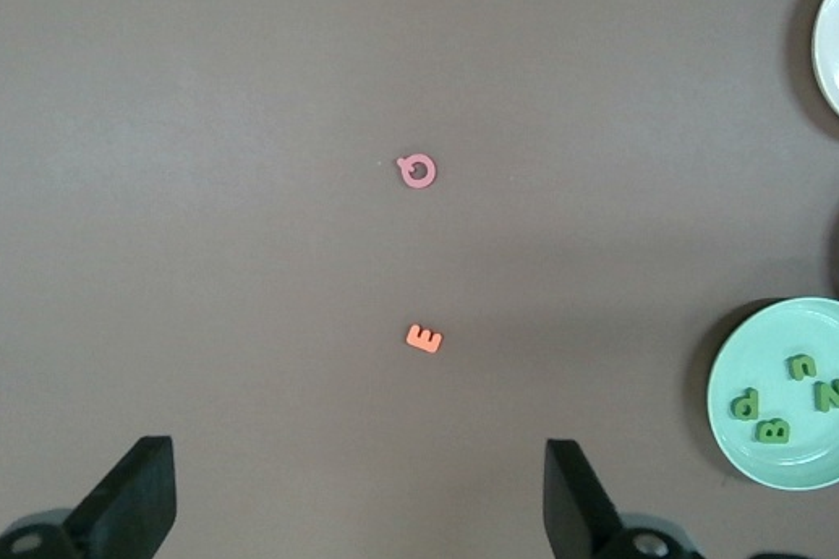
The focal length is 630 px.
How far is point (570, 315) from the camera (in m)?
0.638
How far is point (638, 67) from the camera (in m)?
0.620
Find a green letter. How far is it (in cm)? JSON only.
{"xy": [744, 407], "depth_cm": 64.1}
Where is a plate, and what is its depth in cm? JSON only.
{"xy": [831, 441], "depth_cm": 65.0}
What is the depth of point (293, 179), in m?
0.617
